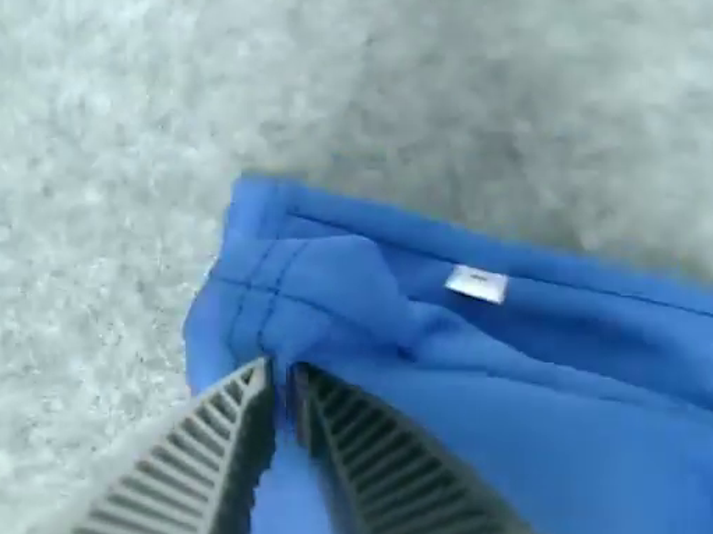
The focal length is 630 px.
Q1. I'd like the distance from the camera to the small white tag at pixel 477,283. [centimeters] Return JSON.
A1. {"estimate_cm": 16.6}

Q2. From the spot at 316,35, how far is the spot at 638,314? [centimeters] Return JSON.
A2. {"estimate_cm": 11.7}

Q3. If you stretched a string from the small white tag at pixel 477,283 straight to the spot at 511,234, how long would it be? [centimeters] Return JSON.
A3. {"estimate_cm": 2.9}

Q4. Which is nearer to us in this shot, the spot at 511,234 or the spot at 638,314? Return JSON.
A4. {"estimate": "spot at 638,314"}

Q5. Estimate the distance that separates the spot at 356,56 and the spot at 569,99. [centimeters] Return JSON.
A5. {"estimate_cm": 6.3}

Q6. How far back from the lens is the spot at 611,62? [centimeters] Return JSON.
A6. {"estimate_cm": 18.5}

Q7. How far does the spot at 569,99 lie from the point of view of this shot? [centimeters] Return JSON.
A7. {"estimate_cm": 18.6}

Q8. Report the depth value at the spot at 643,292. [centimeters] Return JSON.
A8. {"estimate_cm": 16.5}

